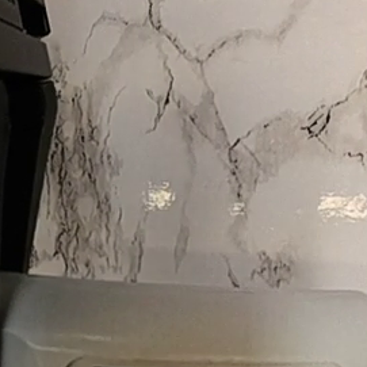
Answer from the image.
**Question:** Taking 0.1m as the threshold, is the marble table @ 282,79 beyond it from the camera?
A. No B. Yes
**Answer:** B

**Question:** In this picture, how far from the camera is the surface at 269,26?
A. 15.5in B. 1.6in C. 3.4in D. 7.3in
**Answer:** D

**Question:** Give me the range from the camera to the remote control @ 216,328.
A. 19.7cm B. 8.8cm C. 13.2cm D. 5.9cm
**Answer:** B

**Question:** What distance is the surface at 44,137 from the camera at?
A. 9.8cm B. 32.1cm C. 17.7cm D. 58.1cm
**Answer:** A

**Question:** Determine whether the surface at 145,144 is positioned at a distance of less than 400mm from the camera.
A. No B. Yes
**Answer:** B

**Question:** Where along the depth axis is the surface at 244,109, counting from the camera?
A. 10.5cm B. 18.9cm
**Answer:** B

